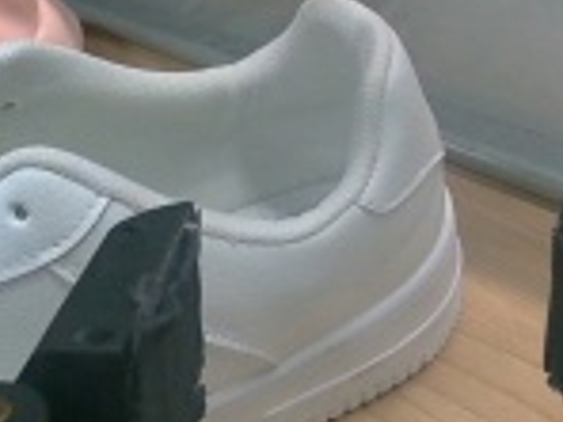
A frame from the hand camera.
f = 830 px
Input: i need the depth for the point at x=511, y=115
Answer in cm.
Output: 32.5 cm
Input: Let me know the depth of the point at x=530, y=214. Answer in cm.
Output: 28.9 cm
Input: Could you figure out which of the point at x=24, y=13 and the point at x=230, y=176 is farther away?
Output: The point at x=24, y=13
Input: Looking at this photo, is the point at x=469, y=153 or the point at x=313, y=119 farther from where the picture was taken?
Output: The point at x=469, y=153
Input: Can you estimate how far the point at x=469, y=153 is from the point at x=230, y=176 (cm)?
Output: 9.9 cm
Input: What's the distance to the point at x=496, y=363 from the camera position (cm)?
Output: 24.8 cm
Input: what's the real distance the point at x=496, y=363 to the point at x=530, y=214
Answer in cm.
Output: 6.5 cm
